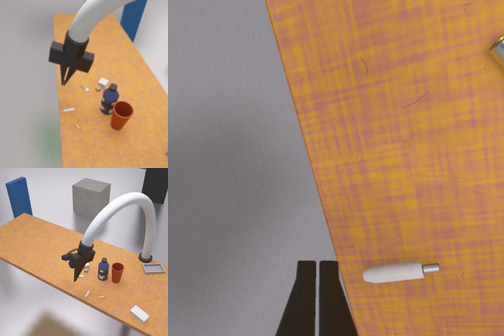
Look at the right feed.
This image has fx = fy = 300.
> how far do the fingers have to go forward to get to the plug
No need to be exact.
6 cm ahead.
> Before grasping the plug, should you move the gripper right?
yes
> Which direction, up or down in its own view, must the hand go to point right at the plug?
Down, as the camera sees it.
